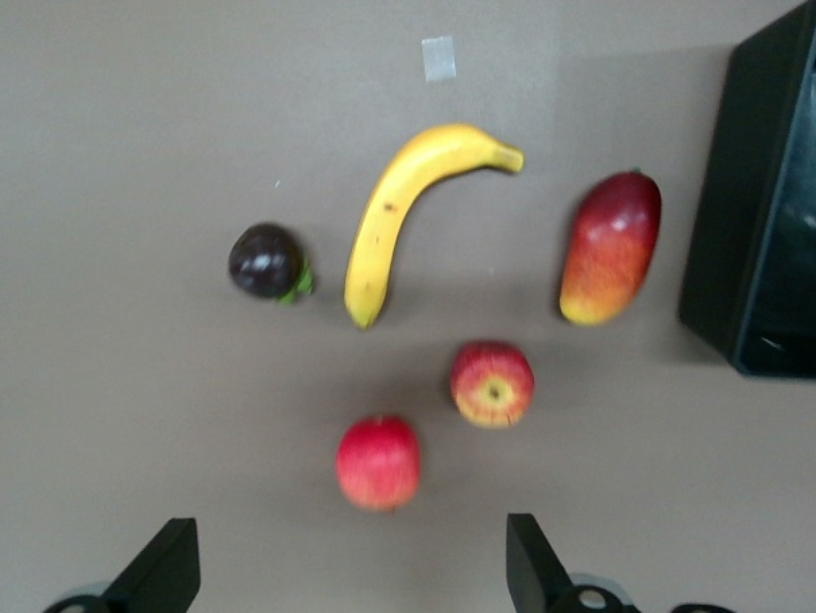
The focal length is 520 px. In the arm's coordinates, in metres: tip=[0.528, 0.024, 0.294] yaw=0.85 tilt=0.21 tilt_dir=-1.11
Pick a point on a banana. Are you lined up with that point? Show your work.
Banana: pixel (443, 151)
Spot straight below the gripper: (404, 303)
Error right in the picture ≈ 0.032 m
Error up in the picture ≈ 0.124 m
Picture right, in the arm's axes = (cos(yaw), sin(yaw)) = (cos(0.85), sin(0.85)) = (0.660, 0.751)
Picture up, in the arm's axes = (-sin(yaw), cos(yaw)) = (-0.751, 0.660)
Move = error right · picture right + error up · picture up = 0.032 · (0.660, 0.751) + 0.124 · (-0.751, 0.660) = (-0.072, 0.106) m
Goal = tip + move = (0.528, 0.024) + (-0.072, 0.106) = (0.456, 0.130) m
Distance to move = √((-0.072)² + 0.106²) = 0.128 m
Lined up (within 0.02 m)? 0.128 ≥ 0.02, so no
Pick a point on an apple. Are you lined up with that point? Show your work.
Apple: pixel (490, 371)
Spot straight below the gripper: (404, 303)
Error right in the picture ≈ 0.070 m
Error up in the picture ≈ -0.042 m
Picture right, in the arm's axes = (cos(yaw), sin(yaw)) = (cos(0.85), sin(0.85)) = (0.660, 0.751)
Picture up, in the arm's axes = (-sin(yaw), cos(yaw)) = (-0.751, 0.660)
Move = error right · picture right + error up · picture up = 0.070 · (0.660, 0.751) + (-0.042) · (-0.751, 0.660) = (0.078, 0.025) m
Goal = tip + move = (0.528, 0.024) + (0.078, 0.025) = (0.606, 0.049) m
Distance to move = √(0.078² + 0.025²) = 0.082 m
Lined up (within 0.02 m)? 0.082 ≥ 0.02, so no
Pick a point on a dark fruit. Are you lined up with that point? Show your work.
Dark fruit: pixel (269, 269)
Spot straight below the gripper: (404, 303)
Error right in the picture ≈ -0.102 m
Error up in the picture ≈ 0.040 m
Picture right, in the arm's axes = (cos(yaw), sin(yaw)) = (cos(0.85), sin(0.85)) = (0.660, 0.751)
Picture up, in the arm's axes = (-sin(yaw), cos(yaw)) = (-0.751, 0.660)
Move = error right · picture right + error up · picture up = -0.102 · (0.660, 0.751) + 0.040 · (-0.751, 0.660) = (-0.097, -0.050) m
Goal = tip + move = (0.528, 0.024) + (-0.097, -0.050) = (0.431, -0.026) m
Distance to move = √((-0.097)² + (-0.050)²) = 0.109 m
Lined up (within 0.02 m)? 0.109 ≥ 0.02, so no
